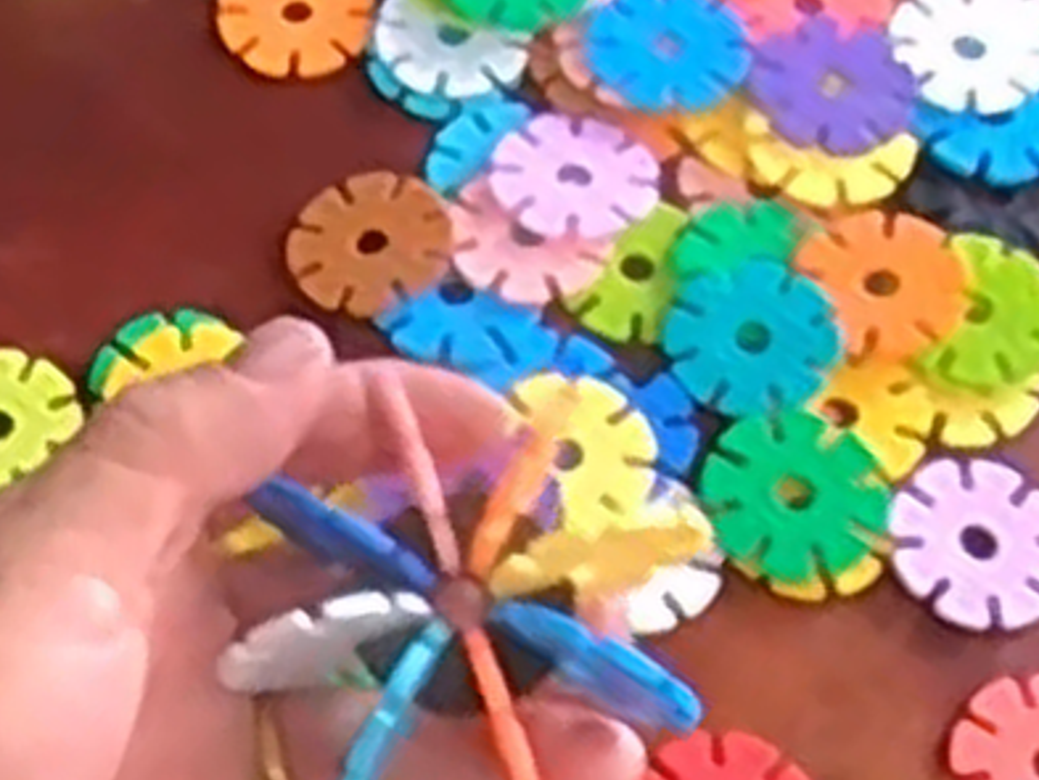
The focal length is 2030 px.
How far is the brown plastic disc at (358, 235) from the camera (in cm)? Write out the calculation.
Edges: (283, 245), (453, 245)
Real size ≈ 3.3 cm
Size in pixels = 453 - 283 = 170 px
Distance = focal length * real size / size in pixels = 2030 * 3.3 / 170 = 39.4 cm
